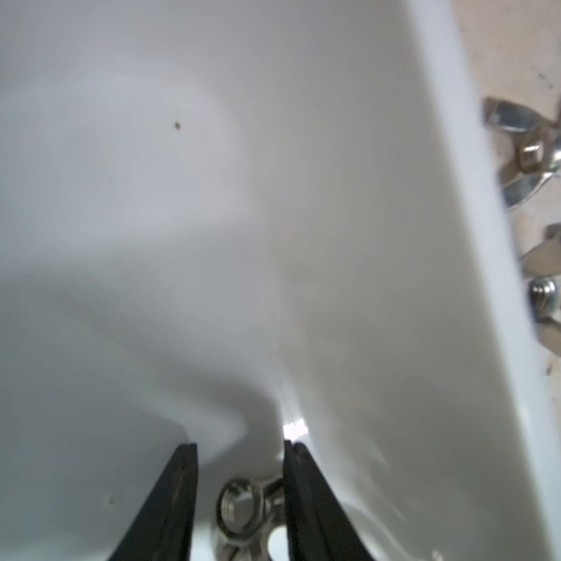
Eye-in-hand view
Lining up the fingers on the wing nut at [242, 511] means moving them 0.2 centimeters left and 1.0 centimeters down.
The wing nut at [242, 511] appears at a camera distance of 9.2 centimeters.
